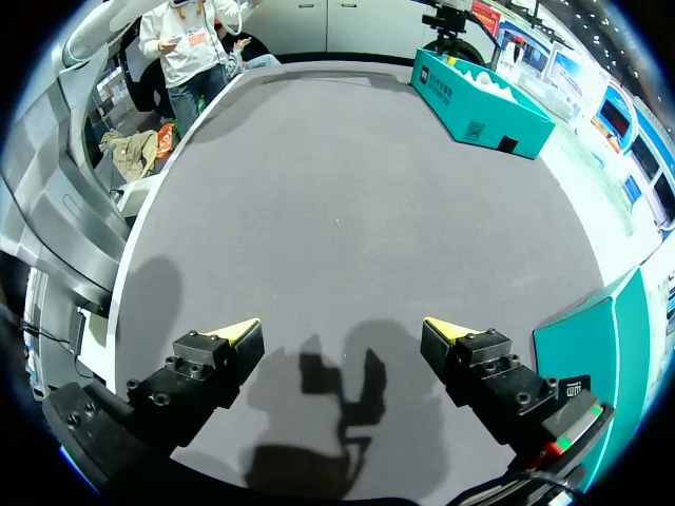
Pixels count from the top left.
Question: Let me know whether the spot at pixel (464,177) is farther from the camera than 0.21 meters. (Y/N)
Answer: Y

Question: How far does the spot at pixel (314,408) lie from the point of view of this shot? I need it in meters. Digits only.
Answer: 0.177

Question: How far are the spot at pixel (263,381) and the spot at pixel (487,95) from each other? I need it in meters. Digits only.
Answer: 0.575

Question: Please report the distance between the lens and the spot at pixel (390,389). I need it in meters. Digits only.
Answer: 0.188

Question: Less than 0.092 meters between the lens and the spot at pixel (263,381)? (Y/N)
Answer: N

